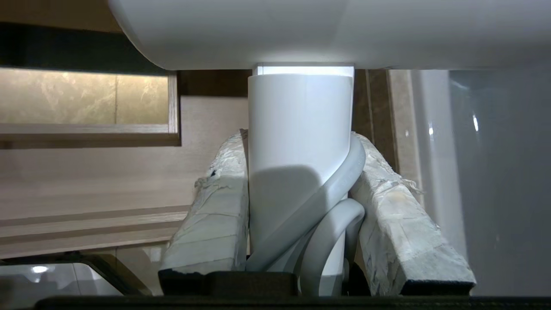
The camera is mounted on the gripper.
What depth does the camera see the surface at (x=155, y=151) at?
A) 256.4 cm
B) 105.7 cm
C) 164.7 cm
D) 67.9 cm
D
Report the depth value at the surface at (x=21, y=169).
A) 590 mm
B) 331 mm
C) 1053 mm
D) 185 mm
A
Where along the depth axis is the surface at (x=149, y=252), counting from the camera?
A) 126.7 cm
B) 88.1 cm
B
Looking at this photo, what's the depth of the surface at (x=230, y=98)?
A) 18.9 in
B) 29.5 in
B
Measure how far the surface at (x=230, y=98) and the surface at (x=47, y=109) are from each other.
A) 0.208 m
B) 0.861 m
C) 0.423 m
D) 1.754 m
C
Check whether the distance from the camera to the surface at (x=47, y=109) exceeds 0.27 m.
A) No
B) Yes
B
